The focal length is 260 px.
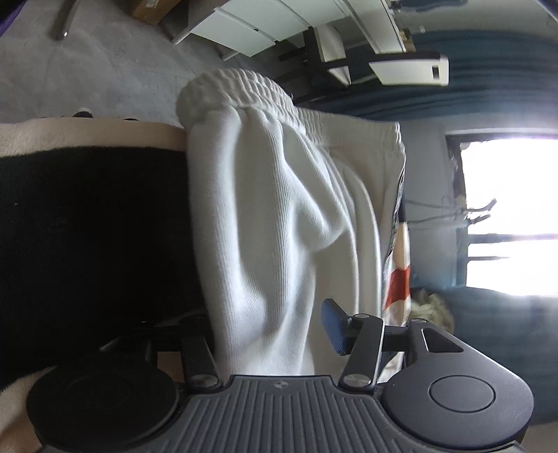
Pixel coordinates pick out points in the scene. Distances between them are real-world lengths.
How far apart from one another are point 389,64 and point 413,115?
72.9cm

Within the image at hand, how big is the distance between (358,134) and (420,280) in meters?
1.630

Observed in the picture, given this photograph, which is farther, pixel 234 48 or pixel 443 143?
pixel 443 143

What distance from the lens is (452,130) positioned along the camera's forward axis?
4.627 ft

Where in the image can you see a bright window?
(512, 216)

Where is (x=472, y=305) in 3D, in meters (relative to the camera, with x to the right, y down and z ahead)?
(1.323, 0.437, 1.422)

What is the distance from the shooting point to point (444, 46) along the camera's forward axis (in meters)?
1.181

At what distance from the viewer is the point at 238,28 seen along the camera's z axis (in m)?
0.794

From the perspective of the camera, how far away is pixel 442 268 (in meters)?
1.606

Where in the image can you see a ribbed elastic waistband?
[243,90]

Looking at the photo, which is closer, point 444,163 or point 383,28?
point 383,28

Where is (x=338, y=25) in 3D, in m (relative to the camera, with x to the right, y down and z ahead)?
(0.317, -1.209, 1.055)

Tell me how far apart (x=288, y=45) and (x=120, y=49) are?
1.260 m

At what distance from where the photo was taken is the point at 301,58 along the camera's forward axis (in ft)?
4.967

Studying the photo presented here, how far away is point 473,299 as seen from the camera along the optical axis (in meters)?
1.414

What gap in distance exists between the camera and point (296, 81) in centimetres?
156.4

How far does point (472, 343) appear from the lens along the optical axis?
1.452 m

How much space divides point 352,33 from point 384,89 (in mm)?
474

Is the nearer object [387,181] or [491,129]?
[387,181]
